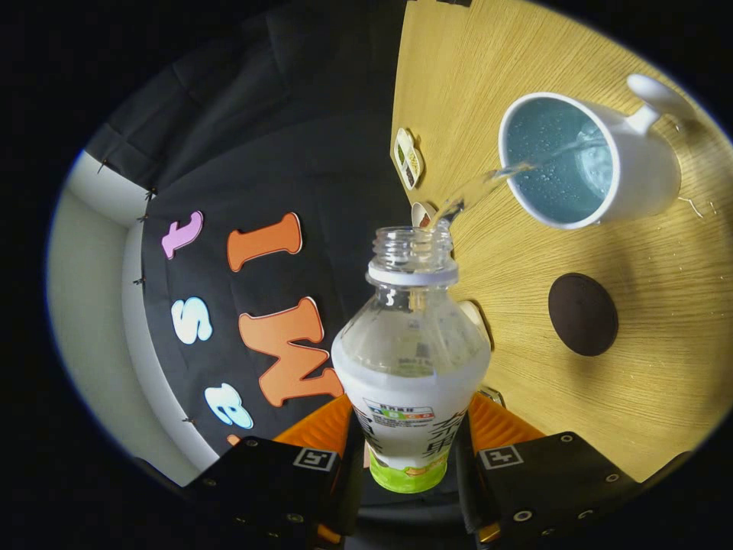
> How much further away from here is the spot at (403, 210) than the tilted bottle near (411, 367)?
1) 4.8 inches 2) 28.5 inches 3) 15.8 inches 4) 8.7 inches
2) 28.5 inches
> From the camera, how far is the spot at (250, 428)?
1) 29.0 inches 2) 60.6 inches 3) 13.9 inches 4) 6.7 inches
1) 29.0 inches
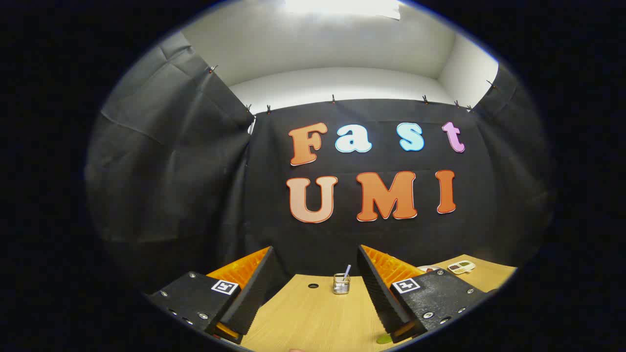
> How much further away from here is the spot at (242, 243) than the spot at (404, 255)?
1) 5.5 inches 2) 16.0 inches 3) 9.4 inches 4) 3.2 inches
1) 5.5 inches
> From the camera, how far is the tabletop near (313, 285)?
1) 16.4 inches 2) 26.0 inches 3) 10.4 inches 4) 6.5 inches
2) 26.0 inches
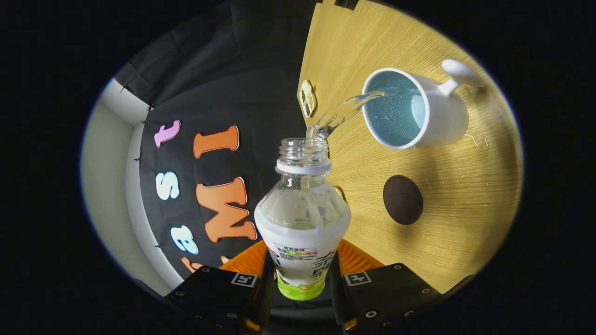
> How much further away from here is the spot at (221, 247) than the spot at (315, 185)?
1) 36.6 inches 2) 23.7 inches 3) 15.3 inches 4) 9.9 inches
2) 23.7 inches
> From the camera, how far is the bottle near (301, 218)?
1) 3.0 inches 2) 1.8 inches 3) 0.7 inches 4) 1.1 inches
1) 3.0 inches
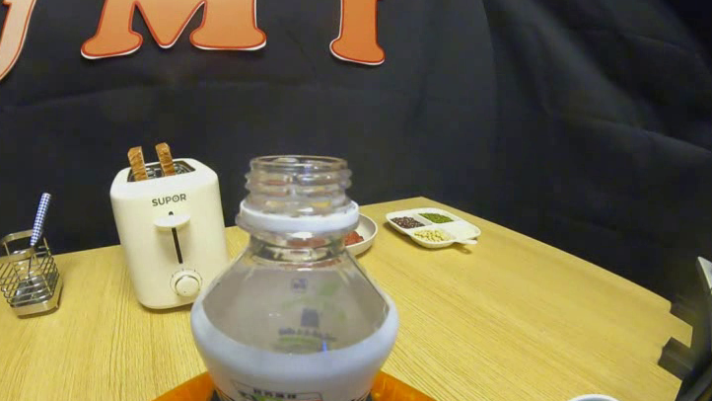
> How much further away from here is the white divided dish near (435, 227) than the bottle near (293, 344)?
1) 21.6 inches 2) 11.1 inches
1) 21.6 inches
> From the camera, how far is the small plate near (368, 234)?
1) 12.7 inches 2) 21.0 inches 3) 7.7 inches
2) 21.0 inches
